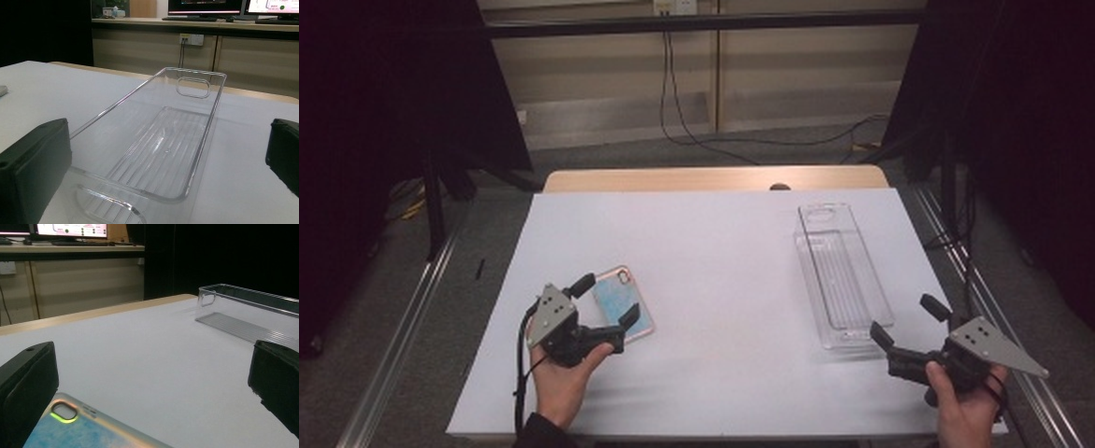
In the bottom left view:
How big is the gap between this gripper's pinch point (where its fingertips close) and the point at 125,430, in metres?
0.121

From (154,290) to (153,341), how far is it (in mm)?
1148

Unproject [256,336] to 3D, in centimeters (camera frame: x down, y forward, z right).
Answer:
(0.1, 38.6, 19.4)

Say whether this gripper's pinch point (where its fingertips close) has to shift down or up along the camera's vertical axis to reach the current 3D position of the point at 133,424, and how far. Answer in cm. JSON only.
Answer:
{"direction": "down", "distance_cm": 8.2}

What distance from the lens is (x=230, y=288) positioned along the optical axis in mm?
472

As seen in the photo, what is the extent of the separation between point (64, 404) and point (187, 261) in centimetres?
118.5

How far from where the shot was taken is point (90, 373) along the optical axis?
0.268 m

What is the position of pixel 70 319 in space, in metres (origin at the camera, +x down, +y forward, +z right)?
(-0.039, 0.473, -0.190)

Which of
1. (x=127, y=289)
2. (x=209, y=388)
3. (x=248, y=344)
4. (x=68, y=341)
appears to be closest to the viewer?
(x=209, y=388)

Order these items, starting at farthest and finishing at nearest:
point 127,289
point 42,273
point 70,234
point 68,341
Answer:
point 127,289 > point 70,234 > point 42,273 > point 68,341

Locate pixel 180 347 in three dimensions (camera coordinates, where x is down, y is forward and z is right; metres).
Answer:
(0.020, 0.352, 0.052)

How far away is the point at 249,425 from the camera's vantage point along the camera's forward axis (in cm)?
21.8

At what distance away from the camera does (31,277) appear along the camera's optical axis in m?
1.267

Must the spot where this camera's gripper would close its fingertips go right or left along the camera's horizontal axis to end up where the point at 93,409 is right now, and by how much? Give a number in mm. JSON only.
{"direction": "left", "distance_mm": 61}

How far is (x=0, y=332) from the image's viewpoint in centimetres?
38.6

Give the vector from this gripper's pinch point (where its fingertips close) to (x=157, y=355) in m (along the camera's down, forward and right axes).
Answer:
(0.023, 0.211, 0.012)

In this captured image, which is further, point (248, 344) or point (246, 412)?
point (248, 344)

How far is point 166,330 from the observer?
1.343 feet

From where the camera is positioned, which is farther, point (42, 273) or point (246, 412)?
point (42, 273)

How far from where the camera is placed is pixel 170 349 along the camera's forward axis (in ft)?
1.129

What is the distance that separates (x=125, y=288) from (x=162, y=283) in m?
0.541

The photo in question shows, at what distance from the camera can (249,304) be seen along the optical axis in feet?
1.228

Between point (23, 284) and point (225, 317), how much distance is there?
1.304 metres

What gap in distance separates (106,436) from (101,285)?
158.9 cm

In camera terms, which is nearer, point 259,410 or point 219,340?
point 259,410

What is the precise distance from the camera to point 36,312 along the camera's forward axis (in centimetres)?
136.7

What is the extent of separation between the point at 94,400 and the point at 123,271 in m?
1.654
